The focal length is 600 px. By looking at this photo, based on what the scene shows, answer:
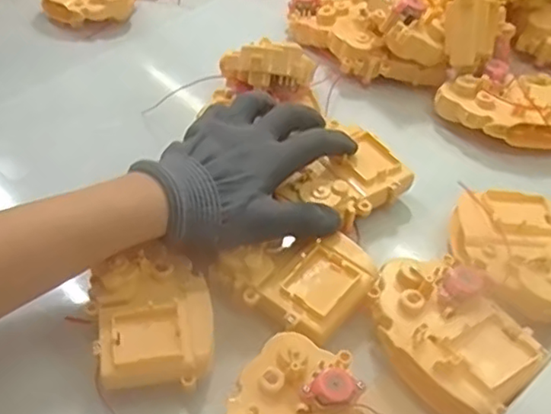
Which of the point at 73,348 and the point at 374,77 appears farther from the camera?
the point at 374,77

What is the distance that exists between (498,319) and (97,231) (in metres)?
0.23

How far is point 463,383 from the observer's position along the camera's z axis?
12.85 inches

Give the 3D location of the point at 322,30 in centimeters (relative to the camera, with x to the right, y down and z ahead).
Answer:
(3.9, -15.6, 55.2)

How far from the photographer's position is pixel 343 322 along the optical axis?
1.228ft

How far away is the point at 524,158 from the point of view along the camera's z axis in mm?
492

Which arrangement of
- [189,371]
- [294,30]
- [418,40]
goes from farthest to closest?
[294,30], [418,40], [189,371]

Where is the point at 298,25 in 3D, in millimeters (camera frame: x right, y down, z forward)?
(19, -167, 571)

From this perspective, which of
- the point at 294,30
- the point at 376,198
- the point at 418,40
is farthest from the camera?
the point at 294,30

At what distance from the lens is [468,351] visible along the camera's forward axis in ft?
1.13

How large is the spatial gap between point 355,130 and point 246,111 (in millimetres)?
89

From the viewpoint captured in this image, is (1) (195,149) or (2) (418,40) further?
(2) (418,40)

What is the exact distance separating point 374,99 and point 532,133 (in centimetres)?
12.4

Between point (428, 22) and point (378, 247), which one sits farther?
point (428, 22)

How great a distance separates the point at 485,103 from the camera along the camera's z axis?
1.591 feet

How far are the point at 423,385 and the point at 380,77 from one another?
28.4 cm

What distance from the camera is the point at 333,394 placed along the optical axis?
0.32 meters

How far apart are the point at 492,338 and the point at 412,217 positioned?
120 millimetres

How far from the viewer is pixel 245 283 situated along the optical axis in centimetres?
36.6

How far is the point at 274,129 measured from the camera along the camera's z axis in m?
0.41

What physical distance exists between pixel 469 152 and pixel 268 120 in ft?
0.59

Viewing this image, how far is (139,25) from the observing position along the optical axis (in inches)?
24.03

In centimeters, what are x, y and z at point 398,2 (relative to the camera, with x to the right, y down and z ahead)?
(9.4, -16.0, 49.7)
